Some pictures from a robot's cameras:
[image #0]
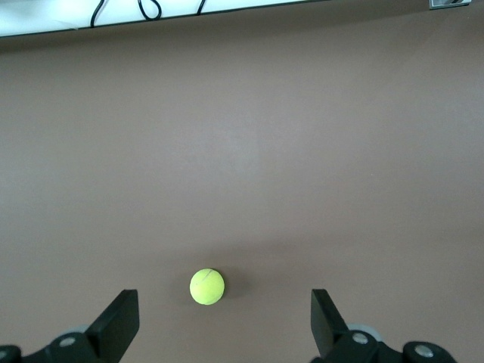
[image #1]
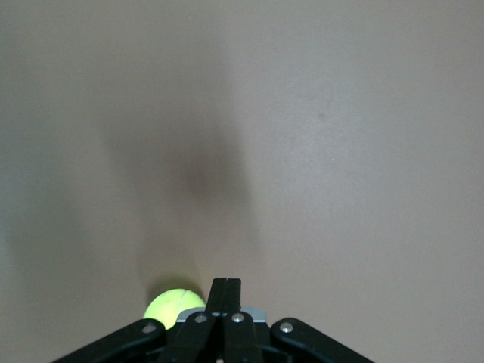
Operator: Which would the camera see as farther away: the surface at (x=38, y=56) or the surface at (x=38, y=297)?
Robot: surface at (x=38, y=297)
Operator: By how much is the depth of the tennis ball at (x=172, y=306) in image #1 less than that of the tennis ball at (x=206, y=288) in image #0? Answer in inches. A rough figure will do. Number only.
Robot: 10
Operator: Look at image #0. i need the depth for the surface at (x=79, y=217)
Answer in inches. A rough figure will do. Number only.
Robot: 23
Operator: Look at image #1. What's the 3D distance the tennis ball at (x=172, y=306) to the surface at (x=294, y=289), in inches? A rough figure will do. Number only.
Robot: 5
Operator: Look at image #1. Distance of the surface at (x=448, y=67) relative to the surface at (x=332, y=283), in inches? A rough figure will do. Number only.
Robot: 9
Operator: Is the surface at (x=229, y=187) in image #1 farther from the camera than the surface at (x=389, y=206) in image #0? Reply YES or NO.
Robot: NO
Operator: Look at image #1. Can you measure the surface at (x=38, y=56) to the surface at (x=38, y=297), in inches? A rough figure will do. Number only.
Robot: 10
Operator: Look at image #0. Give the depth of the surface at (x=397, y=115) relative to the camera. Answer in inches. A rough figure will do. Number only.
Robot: 23
